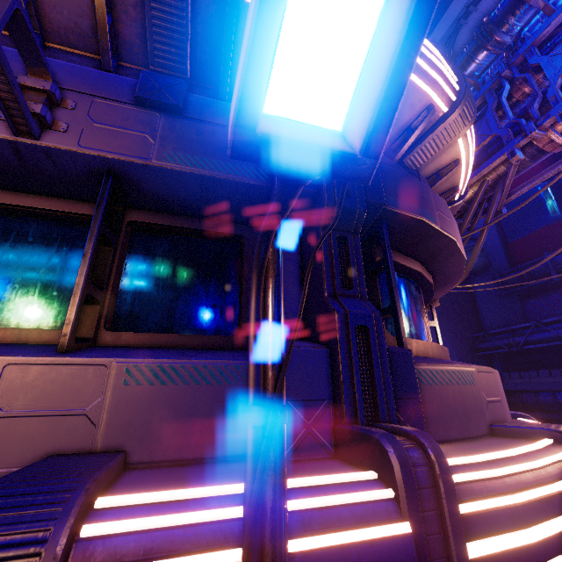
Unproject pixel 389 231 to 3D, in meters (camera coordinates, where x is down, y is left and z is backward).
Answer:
(-0.62, -1.35, -3.49)

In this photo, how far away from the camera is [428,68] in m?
3.45

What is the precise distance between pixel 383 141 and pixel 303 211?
2.25m

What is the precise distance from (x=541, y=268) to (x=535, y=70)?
93.9 feet

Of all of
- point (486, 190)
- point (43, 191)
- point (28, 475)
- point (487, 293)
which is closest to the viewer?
point (28, 475)

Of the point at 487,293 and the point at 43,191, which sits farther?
the point at 487,293

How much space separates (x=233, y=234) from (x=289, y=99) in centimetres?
247

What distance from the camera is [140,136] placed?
102 inches

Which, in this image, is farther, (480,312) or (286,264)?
(480,312)

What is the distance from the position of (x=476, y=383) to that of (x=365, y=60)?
10.7ft

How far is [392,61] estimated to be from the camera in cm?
62

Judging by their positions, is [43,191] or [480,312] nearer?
[43,191]

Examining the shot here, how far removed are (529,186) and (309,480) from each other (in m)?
10.8

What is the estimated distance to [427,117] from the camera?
376cm

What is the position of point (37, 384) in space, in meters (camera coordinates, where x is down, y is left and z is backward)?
(0.64, 1.51, -1.75)

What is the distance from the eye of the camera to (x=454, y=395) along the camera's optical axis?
2.62 metres

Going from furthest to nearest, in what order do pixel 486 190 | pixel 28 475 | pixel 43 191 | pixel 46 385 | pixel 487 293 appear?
pixel 487 293, pixel 486 190, pixel 43 191, pixel 46 385, pixel 28 475

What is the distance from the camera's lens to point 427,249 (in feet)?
12.9

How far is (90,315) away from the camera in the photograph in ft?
7.79

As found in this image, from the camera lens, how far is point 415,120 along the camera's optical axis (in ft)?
12.7

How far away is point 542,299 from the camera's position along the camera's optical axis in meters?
28.5

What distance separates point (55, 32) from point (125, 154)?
1649 millimetres

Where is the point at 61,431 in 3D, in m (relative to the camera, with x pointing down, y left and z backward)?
(0.91, 1.32, -1.70)
